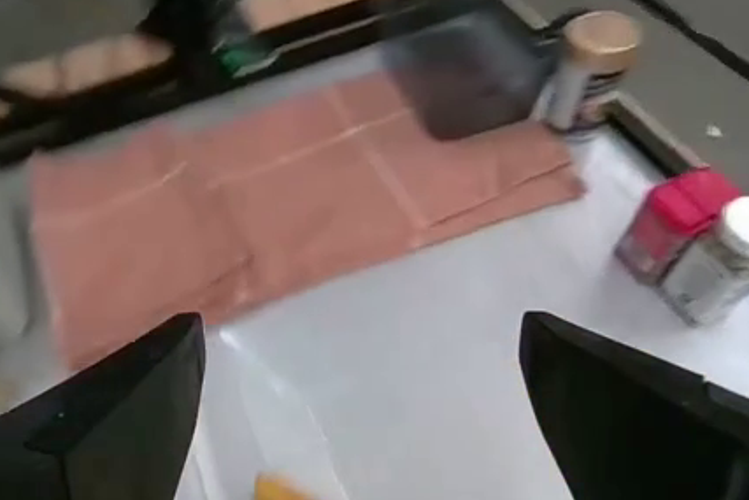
What's the span of the red-lidded jar @ (679, 211) along its longest direction in metres? Just the number. Answer: 0.096
the red-lidded jar @ (679, 211) how wide
Measure in metres. Just the number. Answer: 0.045
